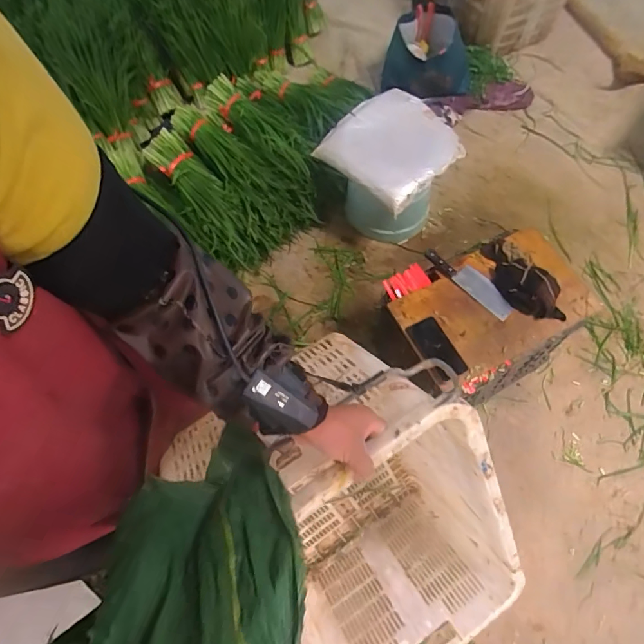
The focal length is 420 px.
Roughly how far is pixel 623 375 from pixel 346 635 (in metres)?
1.06

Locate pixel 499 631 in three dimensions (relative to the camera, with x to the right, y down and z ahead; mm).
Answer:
(433, 755, 895)

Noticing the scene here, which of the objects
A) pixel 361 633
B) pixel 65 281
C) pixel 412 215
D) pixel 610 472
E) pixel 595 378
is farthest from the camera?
pixel 412 215

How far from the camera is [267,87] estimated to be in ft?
4.93

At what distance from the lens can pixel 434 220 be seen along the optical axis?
144.0cm

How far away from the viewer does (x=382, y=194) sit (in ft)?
3.97

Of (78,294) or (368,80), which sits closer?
(78,294)

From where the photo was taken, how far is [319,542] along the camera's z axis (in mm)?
970

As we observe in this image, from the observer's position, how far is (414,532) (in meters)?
0.97

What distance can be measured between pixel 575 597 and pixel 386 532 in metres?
0.50

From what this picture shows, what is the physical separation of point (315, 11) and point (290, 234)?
976 millimetres

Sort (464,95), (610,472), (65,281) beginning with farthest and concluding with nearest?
(464,95) → (610,472) → (65,281)

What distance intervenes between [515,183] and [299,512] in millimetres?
1437

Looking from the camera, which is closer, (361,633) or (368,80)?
(361,633)

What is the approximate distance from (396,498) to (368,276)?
0.70 metres

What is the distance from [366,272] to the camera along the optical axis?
4.534 feet

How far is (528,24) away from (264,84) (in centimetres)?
101.1

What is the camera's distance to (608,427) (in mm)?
1098

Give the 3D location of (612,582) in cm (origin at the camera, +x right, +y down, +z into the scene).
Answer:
(74.1, 66.3, 92.1)

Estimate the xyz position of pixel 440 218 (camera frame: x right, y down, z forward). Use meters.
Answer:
(0.416, -0.348, 1.446)

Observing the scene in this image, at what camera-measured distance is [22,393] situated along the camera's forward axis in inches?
10.63

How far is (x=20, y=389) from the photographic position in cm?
26.8
